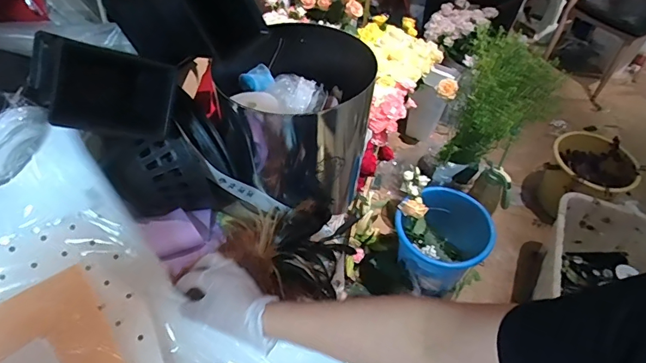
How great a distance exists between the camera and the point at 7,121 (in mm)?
622

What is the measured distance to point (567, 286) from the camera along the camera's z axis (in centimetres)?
167.4

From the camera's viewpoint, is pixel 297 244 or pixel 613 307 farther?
pixel 297 244

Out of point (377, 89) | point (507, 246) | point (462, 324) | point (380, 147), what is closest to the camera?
point (462, 324)

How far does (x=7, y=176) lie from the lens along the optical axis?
656 millimetres

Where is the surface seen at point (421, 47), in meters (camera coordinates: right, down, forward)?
(0.386, -0.526, 1.681)

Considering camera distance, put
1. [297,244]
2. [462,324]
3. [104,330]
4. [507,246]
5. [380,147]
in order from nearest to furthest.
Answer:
[462,324], [104,330], [297,244], [380,147], [507,246]

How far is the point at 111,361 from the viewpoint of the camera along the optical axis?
0.539 meters

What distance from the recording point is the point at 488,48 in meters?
1.506

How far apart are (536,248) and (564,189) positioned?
0.276 m

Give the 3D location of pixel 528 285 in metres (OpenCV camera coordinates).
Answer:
(0.771, 0.390, 1.608)

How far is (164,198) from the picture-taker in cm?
63.9

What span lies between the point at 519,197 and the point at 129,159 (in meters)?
1.884

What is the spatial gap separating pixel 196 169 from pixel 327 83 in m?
0.310

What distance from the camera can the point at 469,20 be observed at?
220.0 cm

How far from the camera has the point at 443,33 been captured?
2.156 metres

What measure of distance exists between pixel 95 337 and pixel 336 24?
1317 millimetres

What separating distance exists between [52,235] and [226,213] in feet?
0.810

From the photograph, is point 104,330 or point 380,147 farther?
point 380,147

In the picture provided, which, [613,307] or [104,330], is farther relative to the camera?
[104,330]

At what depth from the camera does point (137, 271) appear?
0.600 m

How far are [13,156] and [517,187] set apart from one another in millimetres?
2013

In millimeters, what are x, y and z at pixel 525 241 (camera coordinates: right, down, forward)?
(874, 256, 1845)
